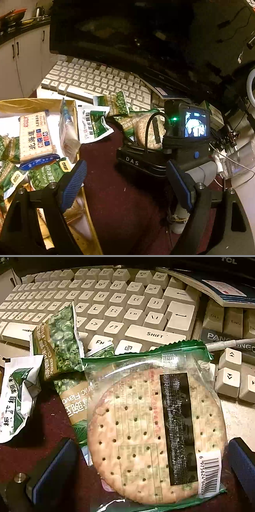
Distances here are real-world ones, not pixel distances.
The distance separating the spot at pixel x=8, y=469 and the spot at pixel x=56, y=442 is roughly 5.0 centimeters.
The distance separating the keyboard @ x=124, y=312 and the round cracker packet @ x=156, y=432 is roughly 10.8 centimeters.
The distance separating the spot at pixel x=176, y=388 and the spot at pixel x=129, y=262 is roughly 17.5 centimeters.
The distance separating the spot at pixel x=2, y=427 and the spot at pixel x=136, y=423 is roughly 11.7 centimeters.
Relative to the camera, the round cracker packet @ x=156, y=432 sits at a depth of 8.5 centimeters.
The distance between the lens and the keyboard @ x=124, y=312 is 14.8 centimeters.
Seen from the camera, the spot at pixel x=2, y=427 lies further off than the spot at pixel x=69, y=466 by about 2.5 centimeters.
